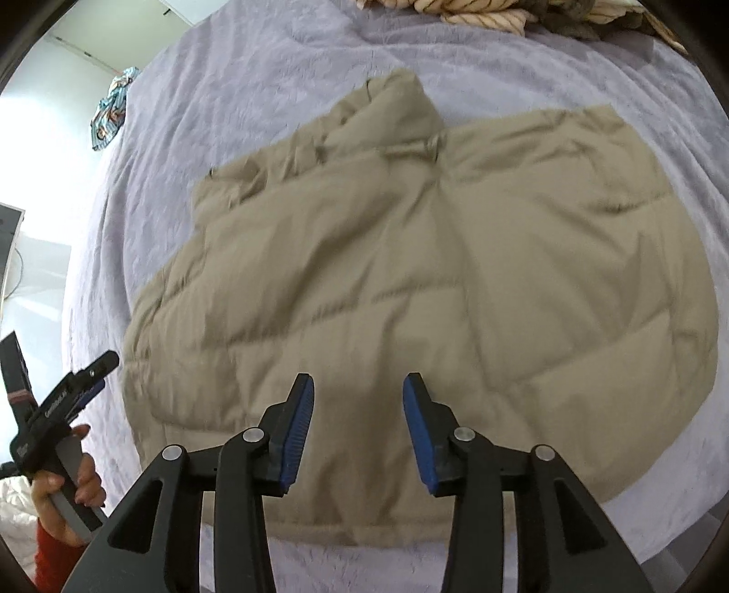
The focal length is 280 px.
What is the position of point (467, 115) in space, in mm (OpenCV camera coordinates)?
(102, -181, 201)

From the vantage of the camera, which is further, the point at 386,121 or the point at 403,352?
the point at 386,121

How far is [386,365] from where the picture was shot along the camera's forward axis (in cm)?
14.3

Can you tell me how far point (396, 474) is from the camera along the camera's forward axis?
131 millimetres

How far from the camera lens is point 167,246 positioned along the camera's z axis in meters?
0.311

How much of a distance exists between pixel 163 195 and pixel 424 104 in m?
0.393

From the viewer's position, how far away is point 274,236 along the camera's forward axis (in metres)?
0.179

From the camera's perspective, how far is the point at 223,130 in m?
0.324

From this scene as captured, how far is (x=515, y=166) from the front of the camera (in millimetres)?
150

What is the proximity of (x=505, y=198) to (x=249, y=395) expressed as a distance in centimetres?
20.6

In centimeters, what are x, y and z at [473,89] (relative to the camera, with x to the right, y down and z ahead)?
(11.8, -22.4, 20.2)

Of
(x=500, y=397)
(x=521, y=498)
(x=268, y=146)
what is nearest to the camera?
(x=521, y=498)

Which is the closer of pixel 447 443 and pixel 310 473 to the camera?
pixel 447 443

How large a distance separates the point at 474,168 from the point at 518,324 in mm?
108

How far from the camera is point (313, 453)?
0.473 feet

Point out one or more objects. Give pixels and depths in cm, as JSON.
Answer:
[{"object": "jacket", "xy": [410, 283], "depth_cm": 15.2}]

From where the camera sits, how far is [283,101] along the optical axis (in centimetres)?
29.7

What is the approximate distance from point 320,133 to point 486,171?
13.9 centimetres
